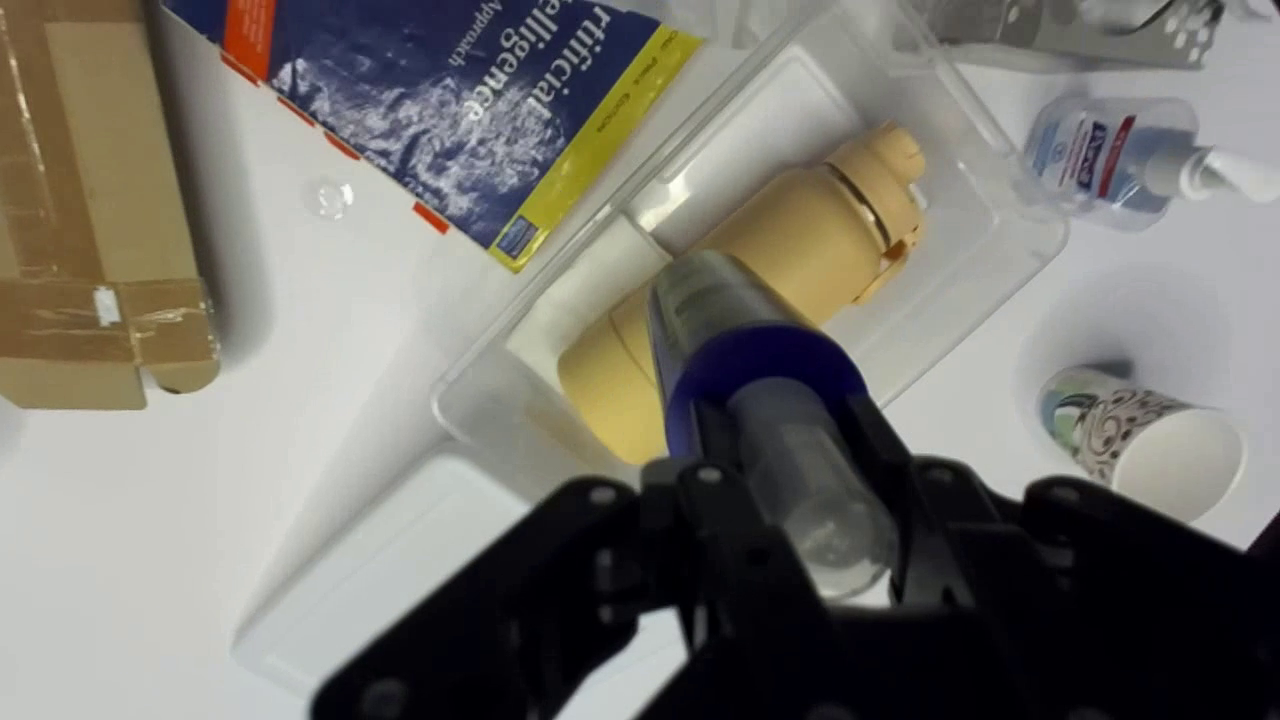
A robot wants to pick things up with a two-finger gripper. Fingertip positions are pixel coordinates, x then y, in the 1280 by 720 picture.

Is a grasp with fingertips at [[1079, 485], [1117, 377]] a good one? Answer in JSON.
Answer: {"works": false, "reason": "slips"}

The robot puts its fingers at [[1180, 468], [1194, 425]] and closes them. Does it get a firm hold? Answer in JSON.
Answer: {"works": false, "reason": "too_narrow"}

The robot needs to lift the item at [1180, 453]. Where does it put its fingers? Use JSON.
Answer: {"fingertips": [[1117, 490], [1206, 386]]}

